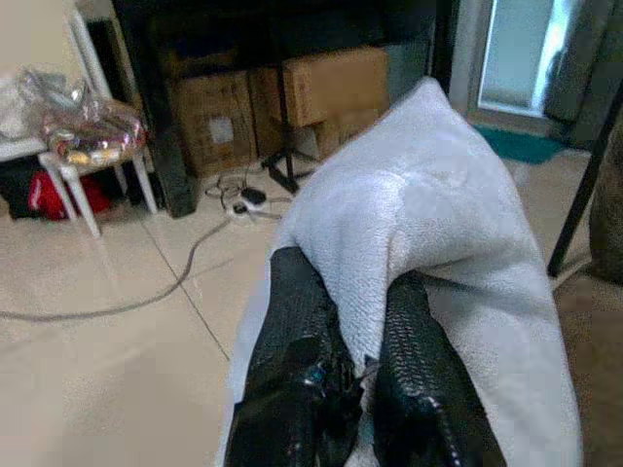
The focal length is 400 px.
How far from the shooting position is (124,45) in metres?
1.119

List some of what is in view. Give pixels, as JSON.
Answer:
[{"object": "cardboard boxes", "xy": [211, 127]}]

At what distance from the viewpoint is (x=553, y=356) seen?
4.40 inches

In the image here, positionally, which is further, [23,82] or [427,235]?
[23,82]

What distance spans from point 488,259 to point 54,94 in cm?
128.8

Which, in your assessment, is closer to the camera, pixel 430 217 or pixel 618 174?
pixel 430 217

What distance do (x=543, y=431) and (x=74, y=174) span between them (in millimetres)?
1322

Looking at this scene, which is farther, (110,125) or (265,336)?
(110,125)

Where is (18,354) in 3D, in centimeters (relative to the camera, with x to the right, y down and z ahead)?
(-65.4, 26.9, 85.5)

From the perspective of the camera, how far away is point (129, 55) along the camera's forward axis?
1096 millimetres

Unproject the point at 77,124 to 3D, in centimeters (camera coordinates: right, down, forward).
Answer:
(-67.6, -31.0, 110.1)

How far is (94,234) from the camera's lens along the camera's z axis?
4.104 feet

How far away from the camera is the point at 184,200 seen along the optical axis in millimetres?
1326

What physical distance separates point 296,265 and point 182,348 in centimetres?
85.1

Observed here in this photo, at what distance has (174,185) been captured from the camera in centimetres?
129.3

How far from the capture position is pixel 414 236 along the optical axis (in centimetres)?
6.9

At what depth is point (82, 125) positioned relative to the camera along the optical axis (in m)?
1.108

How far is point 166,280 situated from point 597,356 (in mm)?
954
